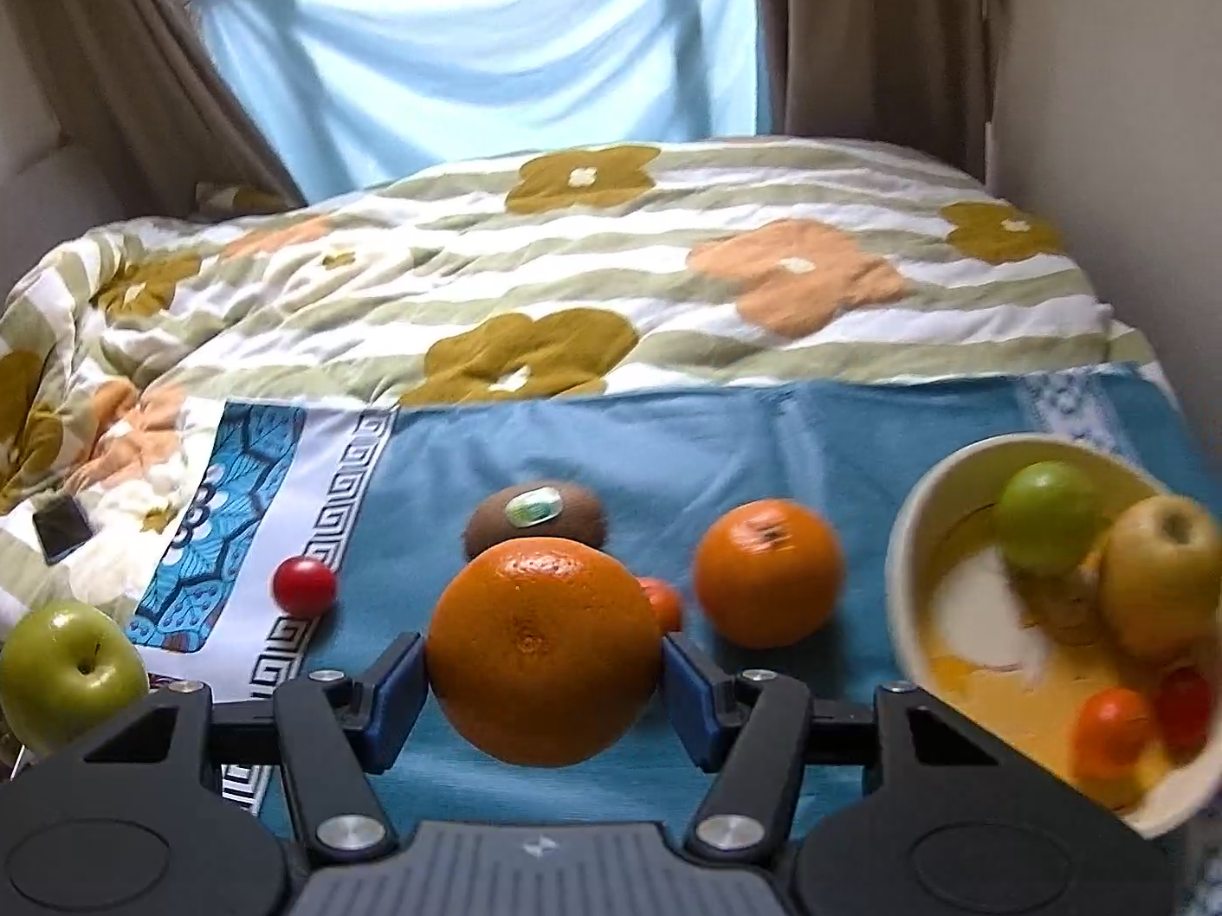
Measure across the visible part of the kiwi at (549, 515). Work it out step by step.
Real size ~ 6.2 cm
Opposite edges: (467, 523), (603, 511)
Size in pixels = sqrt((603 - 467)**2 + (523 - 511)**2) = 137 px
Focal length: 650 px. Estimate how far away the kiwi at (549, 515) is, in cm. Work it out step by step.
Depth = focal length * real size / size in pixels = 650 * 6.2 / 137 = 29.4 cm
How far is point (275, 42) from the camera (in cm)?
122.4
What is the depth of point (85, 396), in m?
0.83
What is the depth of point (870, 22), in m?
0.95
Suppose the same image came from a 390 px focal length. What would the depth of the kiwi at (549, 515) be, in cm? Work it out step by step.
Depth = focal length * real size / size in pixels = 390 * 6.2 / 137 = 17.6 cm
